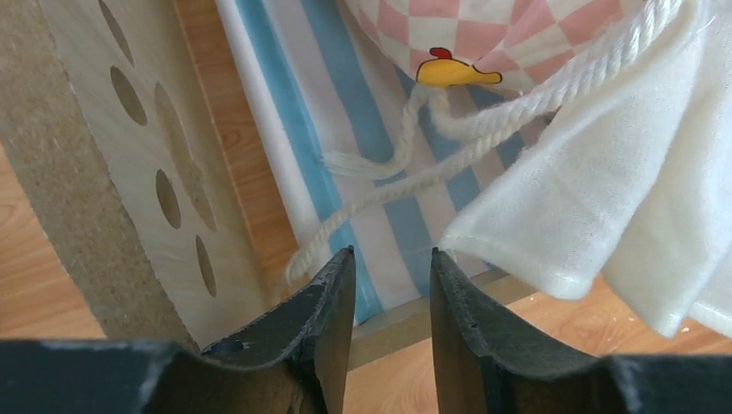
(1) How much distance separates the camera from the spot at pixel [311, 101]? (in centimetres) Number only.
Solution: 24.5
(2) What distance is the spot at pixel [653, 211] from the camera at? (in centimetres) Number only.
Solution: 12.8
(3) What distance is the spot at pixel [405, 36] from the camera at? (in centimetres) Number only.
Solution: 16.9
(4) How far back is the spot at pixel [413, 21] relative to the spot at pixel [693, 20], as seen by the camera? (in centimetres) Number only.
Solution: 5.7
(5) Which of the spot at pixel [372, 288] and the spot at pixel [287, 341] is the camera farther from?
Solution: spot at pixel [372, 288]
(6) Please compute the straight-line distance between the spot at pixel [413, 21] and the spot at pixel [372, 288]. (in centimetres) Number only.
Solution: 12.6
